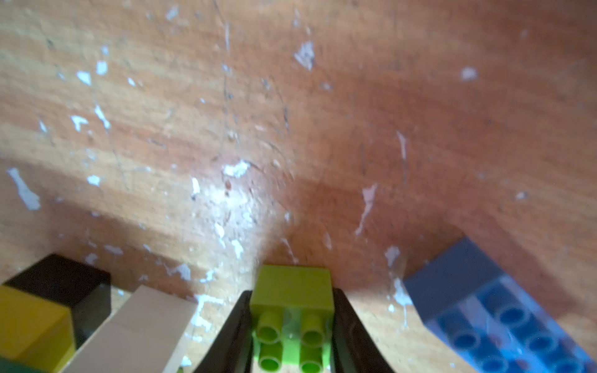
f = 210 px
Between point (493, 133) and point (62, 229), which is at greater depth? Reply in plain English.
My answer is point (62, 229).
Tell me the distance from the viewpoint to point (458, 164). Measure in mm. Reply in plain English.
About 74mm.
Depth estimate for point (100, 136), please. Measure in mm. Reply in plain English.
It's 84mm away.
